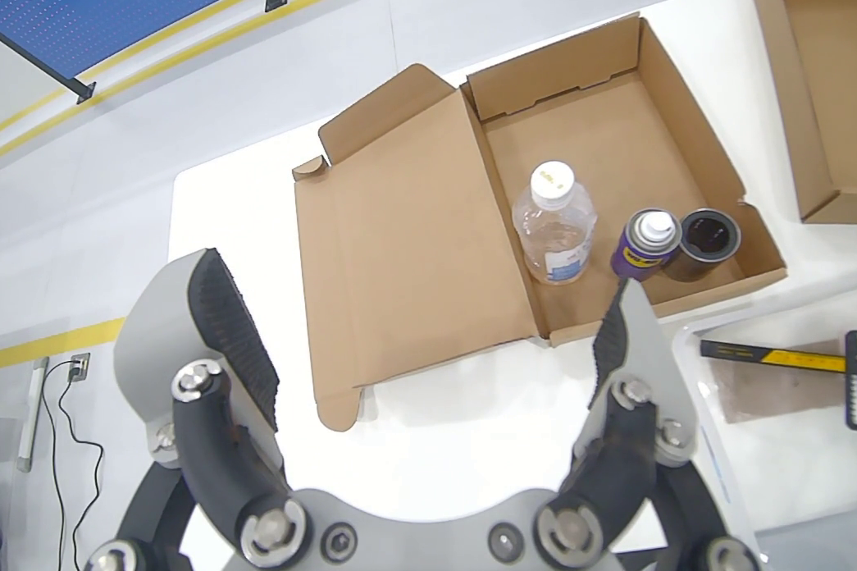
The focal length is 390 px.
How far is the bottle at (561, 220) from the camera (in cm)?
30.3
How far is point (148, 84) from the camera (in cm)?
219.2
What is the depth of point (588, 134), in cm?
47.3
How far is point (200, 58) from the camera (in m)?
2.122
